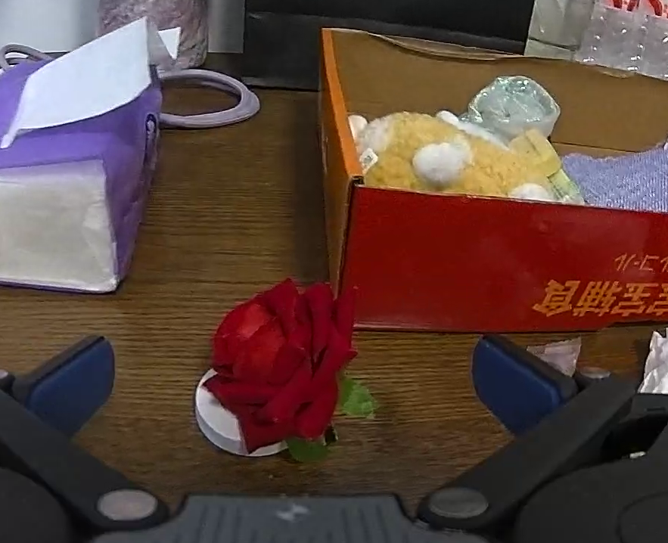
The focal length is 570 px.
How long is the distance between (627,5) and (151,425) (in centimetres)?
58.9

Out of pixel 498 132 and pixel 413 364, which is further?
pixel 498 132

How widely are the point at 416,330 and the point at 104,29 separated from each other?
38.7cm

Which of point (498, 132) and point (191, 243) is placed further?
point (498, 132)

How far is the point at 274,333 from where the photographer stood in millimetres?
170

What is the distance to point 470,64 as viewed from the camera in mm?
383

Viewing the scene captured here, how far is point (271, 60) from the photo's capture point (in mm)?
441

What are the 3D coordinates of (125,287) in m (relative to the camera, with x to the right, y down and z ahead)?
(-0.093, 0.008, 0.242)

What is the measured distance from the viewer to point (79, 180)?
0.198 meters

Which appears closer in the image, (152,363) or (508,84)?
(152,363)

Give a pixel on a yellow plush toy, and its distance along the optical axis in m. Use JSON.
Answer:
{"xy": [419, 154], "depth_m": 0.224}

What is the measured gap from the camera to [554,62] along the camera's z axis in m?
0.382

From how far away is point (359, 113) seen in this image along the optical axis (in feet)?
1.323

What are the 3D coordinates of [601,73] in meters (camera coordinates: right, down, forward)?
(0.213, -0.148, 0.390)

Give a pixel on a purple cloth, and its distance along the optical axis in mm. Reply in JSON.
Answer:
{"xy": [662, 178], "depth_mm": 290}

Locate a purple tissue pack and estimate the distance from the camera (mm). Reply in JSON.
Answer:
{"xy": [34, 192], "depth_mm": 197}

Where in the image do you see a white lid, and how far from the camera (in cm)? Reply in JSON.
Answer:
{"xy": [220, 422], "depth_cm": 18.1}

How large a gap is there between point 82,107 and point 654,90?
1.402 feet

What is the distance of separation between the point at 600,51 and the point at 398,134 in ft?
1.427

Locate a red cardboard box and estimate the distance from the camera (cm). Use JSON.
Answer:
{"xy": [585, 266], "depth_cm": 21.8}

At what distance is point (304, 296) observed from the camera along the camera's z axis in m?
0.179

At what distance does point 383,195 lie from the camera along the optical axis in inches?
7.52
